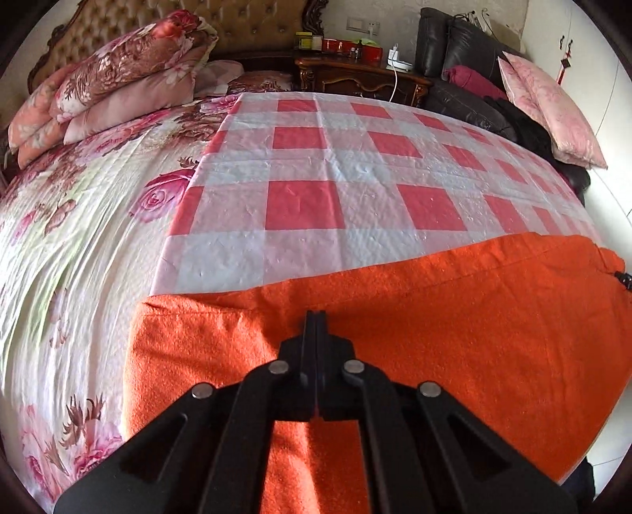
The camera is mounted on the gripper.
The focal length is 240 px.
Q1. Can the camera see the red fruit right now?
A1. Nope

Q2. Which would the camera see as farther away: the point at (412, 79) or the red-and-white checked sheet @ (339, 198)? Tell me briefly. It may not be in the frame, in which case answer can't see it.
A2. Probably the point at (412, 79).

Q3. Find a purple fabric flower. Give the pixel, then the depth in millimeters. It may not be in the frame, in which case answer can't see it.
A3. can't see it

Q4. Point to the orange pants. It may not be in the frame, in which case answer can't see it.
A4. (454, 328)

Q5. depth of the point at (153, 153)
Give it in millimeters. Tell me briefly.
A5. About 440 millimetres from the camera.

